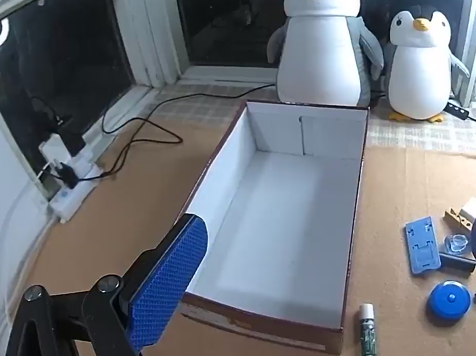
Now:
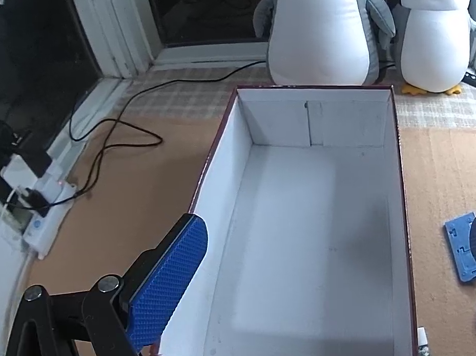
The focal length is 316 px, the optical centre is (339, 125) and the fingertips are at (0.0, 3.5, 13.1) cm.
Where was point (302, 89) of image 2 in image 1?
[298, 105]
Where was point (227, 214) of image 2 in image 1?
[226, 203]
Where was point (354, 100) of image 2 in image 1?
[338, 118]
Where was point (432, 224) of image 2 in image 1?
[395, 225]
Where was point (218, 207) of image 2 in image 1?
[219, 193]
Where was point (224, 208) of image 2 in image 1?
[224, 198]
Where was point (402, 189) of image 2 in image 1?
[358, 192]
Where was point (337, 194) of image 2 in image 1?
[319, 194]
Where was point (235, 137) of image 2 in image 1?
[241, 143]
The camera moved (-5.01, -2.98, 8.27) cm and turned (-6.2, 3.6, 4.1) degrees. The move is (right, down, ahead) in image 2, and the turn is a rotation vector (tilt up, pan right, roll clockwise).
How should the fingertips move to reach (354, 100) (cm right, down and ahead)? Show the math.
Match in image 1: (338, 118)
Lens distortion: small
Corrected for the turn = (338, 118) rotated by (6.2, -3.6, -4.1) degrees = (316, 84)
Parallax in x = 316 - 354 = -38 px
Pixels from centre = 316 - 339 = -23 px
Depth = (focal length * move right - pixels from centre * move ahead) / parallax = (316 * (-5.01) - (-23) * 8.27) / (-38) = (-1583.16 - (-190.21)) / (-38) = -1392.95 / (-38) = 36.7 cm
Right of the camera = (x - centre x) * depth / focal length = (354 - 339) * 36.7 / 316 = 1.7 cm
Down from the camera = (y - centre y) * depth / focal length = (100 - 125) * 36.7 / 316 = -2.9 cm
Offset = (right, down, depth) - fingertips = (1.7, -2.9, 36.7) - (0.0, 3.5, 13.1) = (1.7, -6.4, 23.6) cm
If I closed now, would that point be between the fingertips? no
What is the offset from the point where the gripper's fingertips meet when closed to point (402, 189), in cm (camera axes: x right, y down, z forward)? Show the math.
Match in image 1: (358, 192)
Lens distortion: small
Corrected for the turn = (358, 192) rotated by (6.2, -3.6, -4.1) degrees = (341, 156)
Parallax in x = 341 - 402 = -61 px
Pixels from centre = 341 - 339 = 2 px
Depth = (focal length * move right - pixels from centre * move ahead) / parallax = (316 * (-5.01) - 2 * 8.27) / (-61) = (-1583.16 - 16.54) / (-61) = -1599.7 / (-61) = 26.2 cm
Right of the camera: about 5.4 cm
Down from the camera: about 5.5 cm
Offset = (right, down, depth) - fingertips = (5.4, 5.5, 26.2) - (0.0, 3.5, 13.1) = (5.4, 2.0, 13.1) cm
If I closed now, would that point be between the fingertips? no
